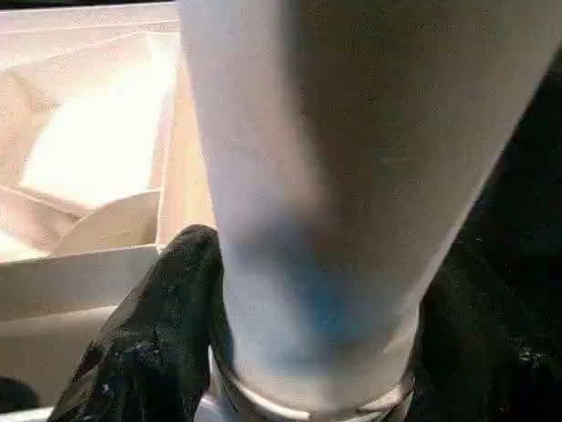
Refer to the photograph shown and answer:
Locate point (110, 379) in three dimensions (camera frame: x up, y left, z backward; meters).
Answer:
(-0.027, 0.027, -0.057)

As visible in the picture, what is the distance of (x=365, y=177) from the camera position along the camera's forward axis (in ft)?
0.158

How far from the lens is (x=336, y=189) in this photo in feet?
0.162

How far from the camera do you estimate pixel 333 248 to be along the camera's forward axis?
5.6 cm

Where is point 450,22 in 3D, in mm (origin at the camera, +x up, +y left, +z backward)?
(20, -18, -38)

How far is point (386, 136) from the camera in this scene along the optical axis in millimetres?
45

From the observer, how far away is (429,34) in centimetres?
3.8

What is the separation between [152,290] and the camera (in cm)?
7.2

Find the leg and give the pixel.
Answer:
(340, 178)

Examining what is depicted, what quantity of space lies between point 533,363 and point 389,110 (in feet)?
0.159

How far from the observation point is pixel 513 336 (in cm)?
6.2

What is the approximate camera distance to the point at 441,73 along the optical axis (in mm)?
40
